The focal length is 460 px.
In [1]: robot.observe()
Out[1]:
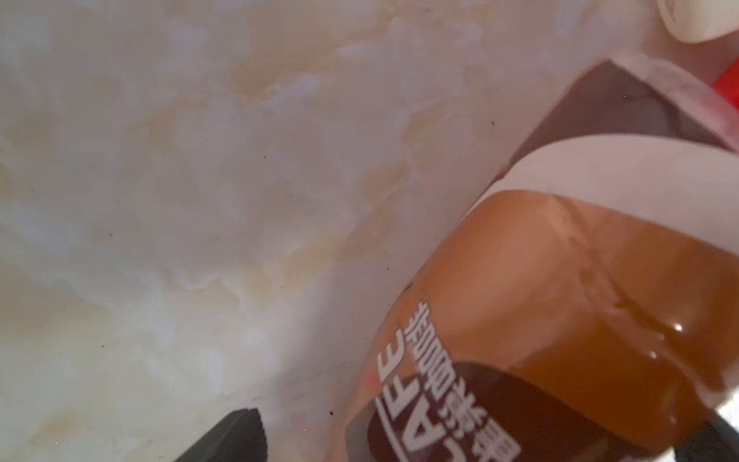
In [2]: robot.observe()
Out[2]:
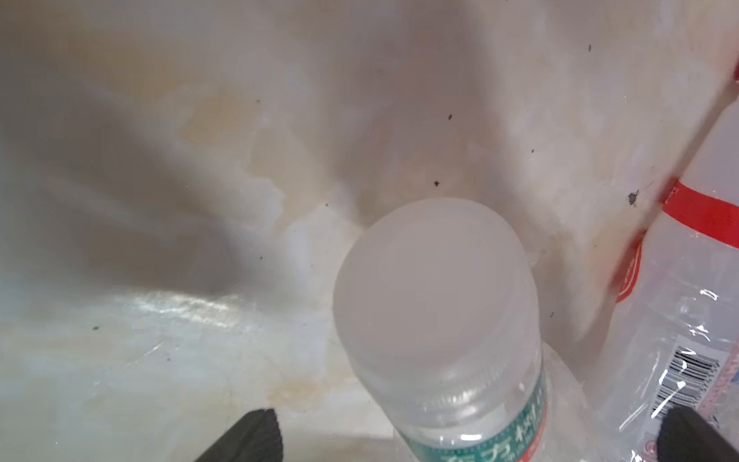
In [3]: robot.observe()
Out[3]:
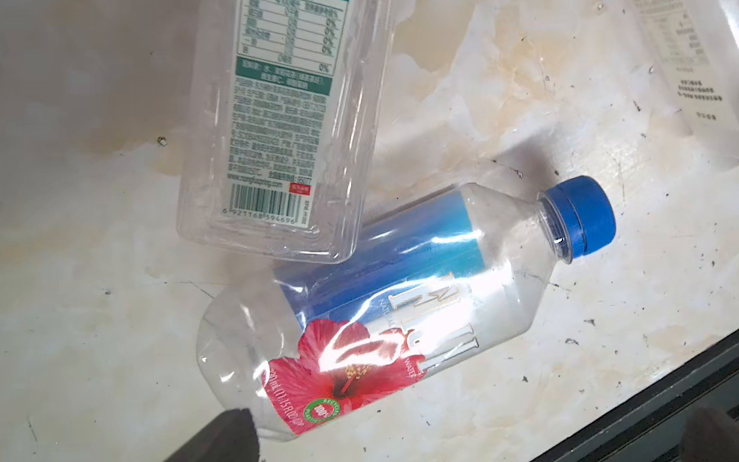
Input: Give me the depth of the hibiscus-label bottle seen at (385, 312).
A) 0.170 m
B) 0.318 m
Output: A)
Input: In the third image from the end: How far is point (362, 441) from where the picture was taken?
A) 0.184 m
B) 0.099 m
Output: B)
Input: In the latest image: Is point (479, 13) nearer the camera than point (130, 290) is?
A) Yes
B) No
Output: A)
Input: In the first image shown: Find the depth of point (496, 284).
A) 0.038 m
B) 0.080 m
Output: B)
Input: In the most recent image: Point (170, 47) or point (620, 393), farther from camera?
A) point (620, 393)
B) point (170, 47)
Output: A)
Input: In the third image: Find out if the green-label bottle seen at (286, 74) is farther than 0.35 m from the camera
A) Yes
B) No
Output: B)
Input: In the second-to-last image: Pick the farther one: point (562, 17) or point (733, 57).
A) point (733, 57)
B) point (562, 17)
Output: A)
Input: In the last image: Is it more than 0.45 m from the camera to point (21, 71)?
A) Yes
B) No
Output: B)
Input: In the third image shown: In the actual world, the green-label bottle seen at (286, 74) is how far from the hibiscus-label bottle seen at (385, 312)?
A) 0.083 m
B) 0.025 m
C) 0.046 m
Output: A)
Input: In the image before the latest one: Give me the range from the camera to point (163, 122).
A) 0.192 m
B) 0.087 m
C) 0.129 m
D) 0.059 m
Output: B)
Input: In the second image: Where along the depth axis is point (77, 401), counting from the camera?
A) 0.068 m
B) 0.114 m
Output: B)
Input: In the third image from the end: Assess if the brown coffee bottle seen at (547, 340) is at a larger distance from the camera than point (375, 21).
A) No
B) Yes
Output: A)
